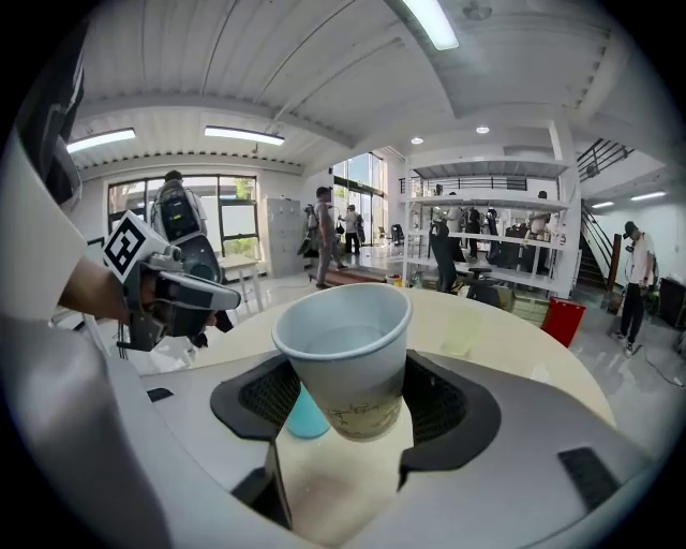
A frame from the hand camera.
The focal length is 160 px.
By my estimate, the surface at 276,311 is 55cm from the camera.
The cup at 306,416 appears at a camera distance of 17cm.
Of the surface at 330,322 and the surface at 259,205, the one with the larger depth is the surface at 259,205.
In terms of distance to the camera, between the surface at 310,144 and the surface at 379,313 the larger belongs to the surface at 310,144.
The picture puts the surface at 300,228 at a depth of 389cm.
The distance between the camera and the surface at 399,283 comes out to 241cm.
Measured point to point, the cup at 306,416 and the surface at 399,283 are 239cm apart.
